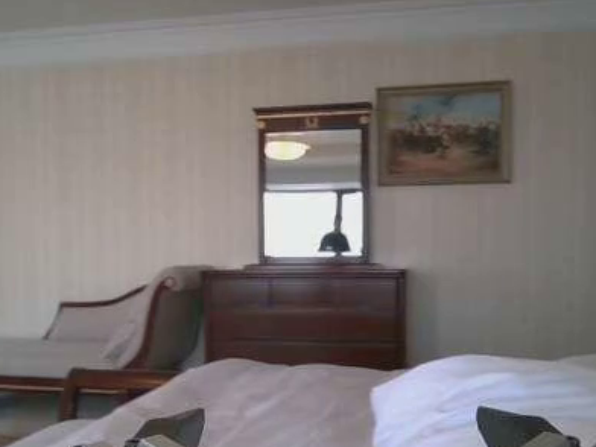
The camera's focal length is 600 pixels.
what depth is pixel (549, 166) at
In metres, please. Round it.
3.42 m

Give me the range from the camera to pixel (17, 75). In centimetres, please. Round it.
406 cm

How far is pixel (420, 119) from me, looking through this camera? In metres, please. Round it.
3.57 m

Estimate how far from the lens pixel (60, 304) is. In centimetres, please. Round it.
389 cm

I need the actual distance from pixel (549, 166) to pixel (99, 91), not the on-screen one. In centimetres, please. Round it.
280 cm

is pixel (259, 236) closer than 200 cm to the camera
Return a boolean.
False

